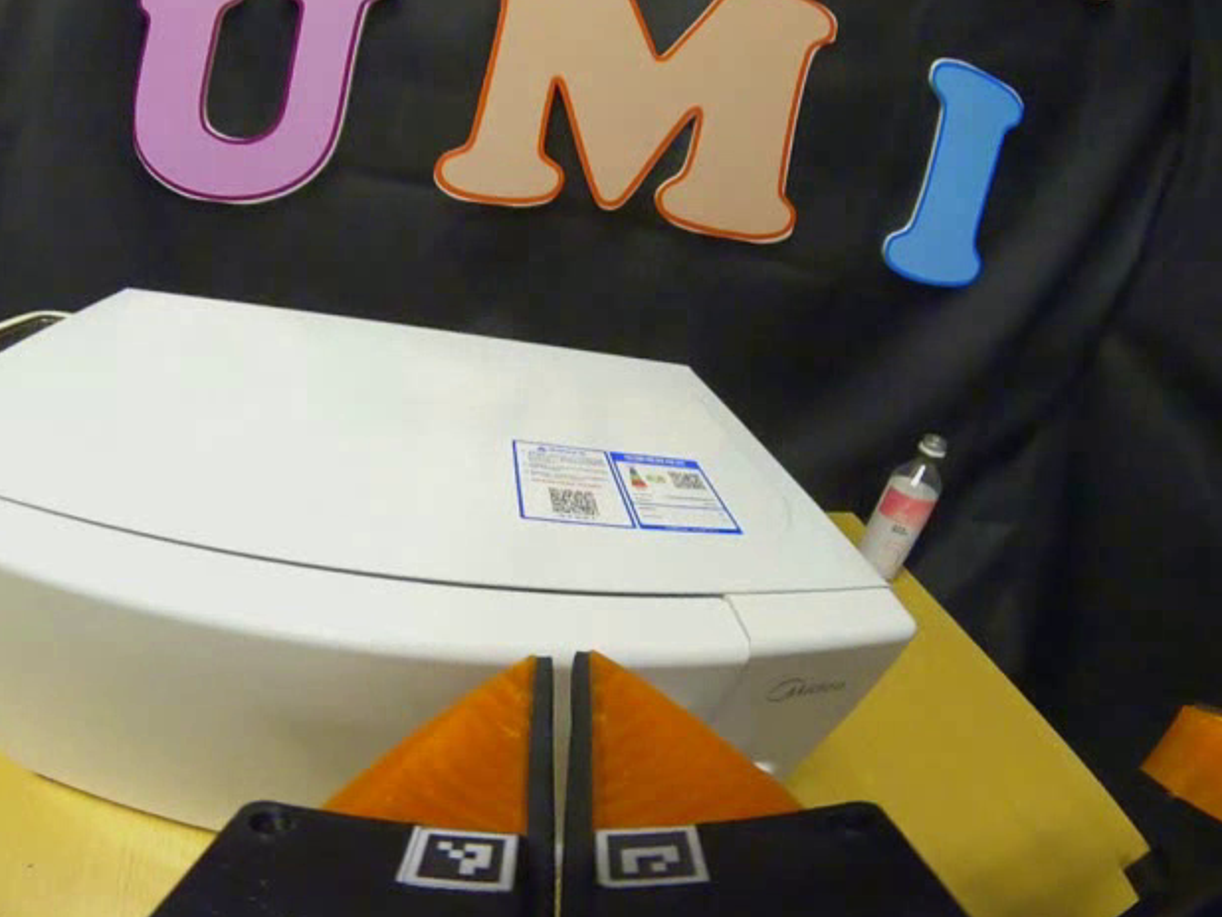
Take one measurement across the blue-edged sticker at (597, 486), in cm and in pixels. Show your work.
Actual size: about 8.0 cm
Edge pixels: (516, 478), (721, 499)
Size in pixels = sqrt((721 - 516)^2 + (499 - 478)^2) = 206 px
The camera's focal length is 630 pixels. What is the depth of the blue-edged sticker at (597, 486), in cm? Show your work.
Distance = focal length * actual size / size in pixels = 630 * 8.0 / 206 = 24.5 cm
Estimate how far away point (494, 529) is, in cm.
19.3
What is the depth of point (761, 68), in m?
0.494
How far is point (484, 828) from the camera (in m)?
0.075
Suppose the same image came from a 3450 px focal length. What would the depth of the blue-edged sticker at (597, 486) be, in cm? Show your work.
Distance = focal length * actual size / size in pixels = 3450 * 8.0 / 206 = 134.0 cm
